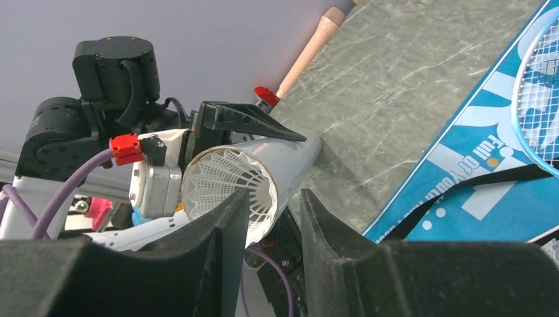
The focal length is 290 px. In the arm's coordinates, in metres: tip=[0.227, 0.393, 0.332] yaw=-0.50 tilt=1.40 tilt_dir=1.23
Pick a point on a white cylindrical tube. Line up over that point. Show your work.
White cylindrical tube: at (264, 164)
Where the gripper would land: (450, 254)
Gap right in the picture ≈ -0.023 m
Gap up in the picture ≈ 0.028 m
Picture right, in the arm's axes = (cos(yaw), sin(yaw)) = (cos(-0.50), sin(-0.50)) = (0.878, -0.479)
Picture up, in the arm's axes = (-sin(yaw), cos(yaw)) = (0.479, 0.878)
Move = gap right × picture right + gap up × picture up = -0.023 × (0.878, -0.479) + 0.028 × (0.479, 0.878) = (-0.007, 0.036) m
New position = tip + move = (0.227, 0.393) + (-0.007, 0.036) = (0.220, 0.429) m
Distance to move = √((-0.007)² + 0.036²) = 0.037 m
Lined up to begin with (within 0.02 m)? 0.037 ≥ 0.02, so no
